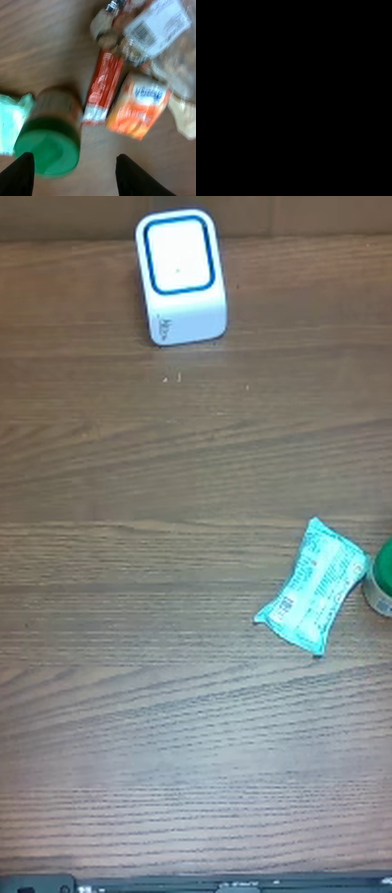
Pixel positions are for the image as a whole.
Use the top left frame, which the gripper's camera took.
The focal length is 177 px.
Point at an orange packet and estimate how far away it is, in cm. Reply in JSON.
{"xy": [138, 106], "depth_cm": 20.2}
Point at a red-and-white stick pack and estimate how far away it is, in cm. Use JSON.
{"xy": [103, 87], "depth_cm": 21.3}
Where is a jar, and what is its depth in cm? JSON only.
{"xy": [48, 144], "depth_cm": 16.6}
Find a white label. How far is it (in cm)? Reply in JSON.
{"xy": [157, 24], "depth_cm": 15.1}
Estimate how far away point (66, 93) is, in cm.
22.7
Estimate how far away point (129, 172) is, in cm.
7.2
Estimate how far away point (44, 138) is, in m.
0.163
